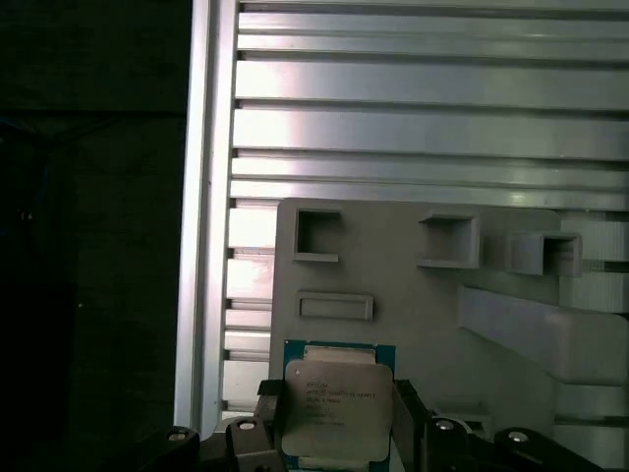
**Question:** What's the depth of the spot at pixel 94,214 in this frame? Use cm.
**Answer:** That's 115.8cm.

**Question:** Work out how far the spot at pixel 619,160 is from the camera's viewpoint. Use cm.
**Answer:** That's 30.3cm.

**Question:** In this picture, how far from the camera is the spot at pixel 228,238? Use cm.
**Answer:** Approximately 31.1cm.

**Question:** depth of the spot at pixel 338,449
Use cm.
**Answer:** About 15.1cm.

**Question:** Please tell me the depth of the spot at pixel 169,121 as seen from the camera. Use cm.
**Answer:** The camera is 115.9cm from the spot at pixel 169,121.

